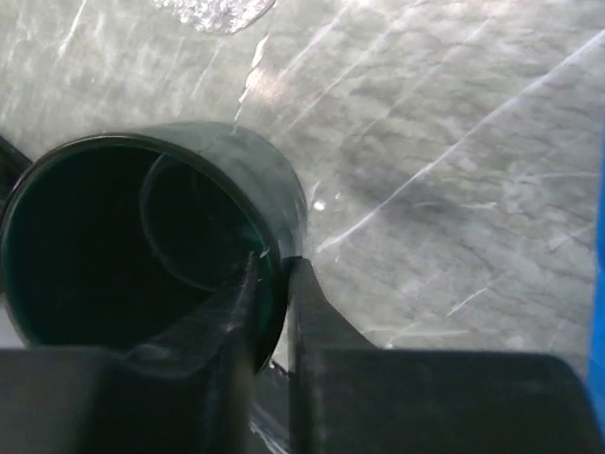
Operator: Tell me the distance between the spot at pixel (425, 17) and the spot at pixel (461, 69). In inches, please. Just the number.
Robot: 1.4
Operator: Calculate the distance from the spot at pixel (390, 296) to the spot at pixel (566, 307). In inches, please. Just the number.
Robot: 3.9
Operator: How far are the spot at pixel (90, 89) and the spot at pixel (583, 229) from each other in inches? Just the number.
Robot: 15.1
